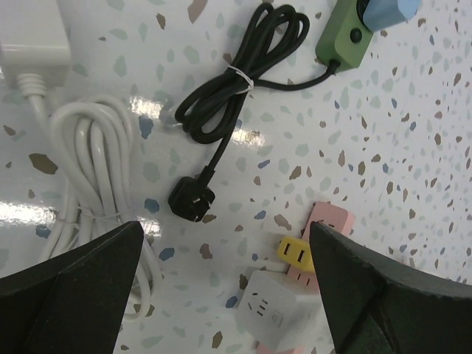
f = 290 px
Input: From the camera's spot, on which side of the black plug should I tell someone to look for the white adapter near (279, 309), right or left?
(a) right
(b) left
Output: (a) right
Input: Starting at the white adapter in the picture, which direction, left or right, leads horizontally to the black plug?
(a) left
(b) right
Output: (a) left
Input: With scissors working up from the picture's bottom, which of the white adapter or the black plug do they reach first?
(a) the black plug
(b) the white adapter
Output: (b) the white adapter
